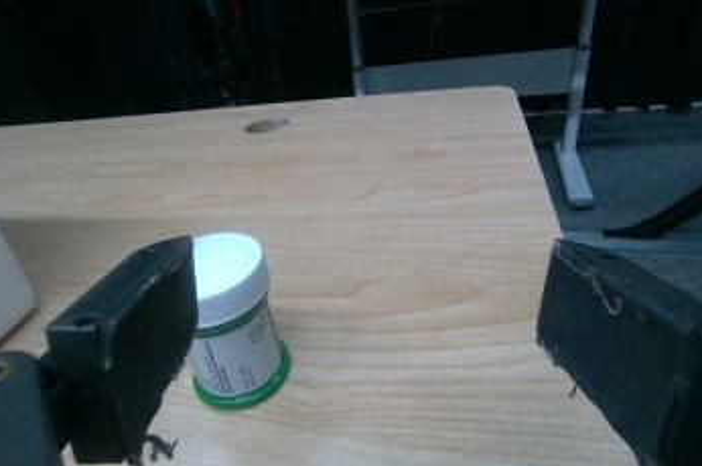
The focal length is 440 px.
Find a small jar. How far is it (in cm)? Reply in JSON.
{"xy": [240, 353], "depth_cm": 15.5}
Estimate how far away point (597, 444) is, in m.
0.135
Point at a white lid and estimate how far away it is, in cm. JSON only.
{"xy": [234, 278], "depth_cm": 14.3}
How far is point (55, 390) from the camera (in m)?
0.063
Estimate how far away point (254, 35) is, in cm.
199.5
